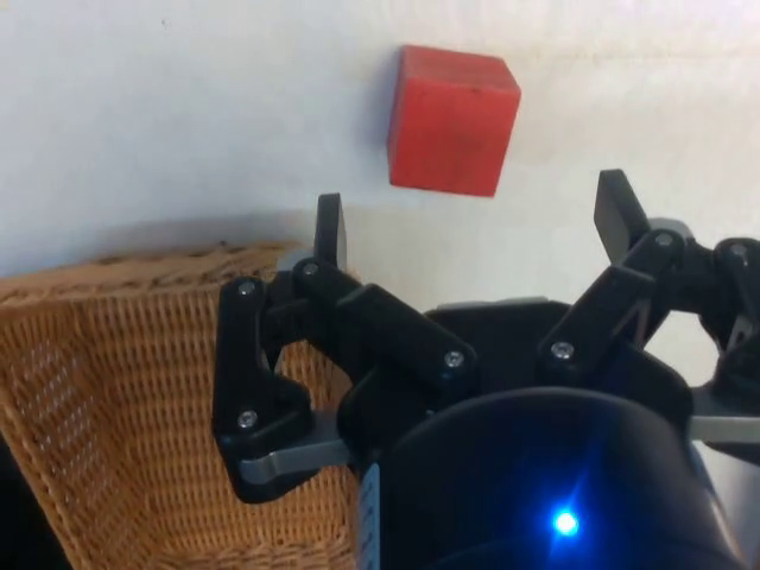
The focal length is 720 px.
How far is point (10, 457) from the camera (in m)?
0.443
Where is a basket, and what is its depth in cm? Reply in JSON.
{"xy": [119, 393], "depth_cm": 44.1}
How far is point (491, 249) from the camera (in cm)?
40.3
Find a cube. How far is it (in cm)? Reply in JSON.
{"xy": [453, 119], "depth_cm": 30.7}
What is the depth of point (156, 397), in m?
0.443
